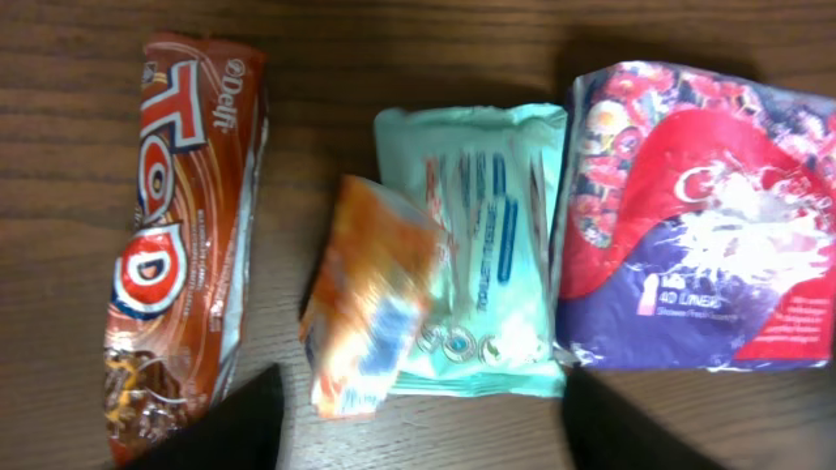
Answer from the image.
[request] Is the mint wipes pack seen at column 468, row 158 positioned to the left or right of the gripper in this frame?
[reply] right
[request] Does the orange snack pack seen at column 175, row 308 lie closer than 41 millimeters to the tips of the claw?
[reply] no
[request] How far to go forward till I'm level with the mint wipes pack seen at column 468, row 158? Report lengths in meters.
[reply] 0.084 meters
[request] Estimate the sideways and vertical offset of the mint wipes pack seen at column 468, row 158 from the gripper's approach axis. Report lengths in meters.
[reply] right 0.018 meters, up 0.028 meters
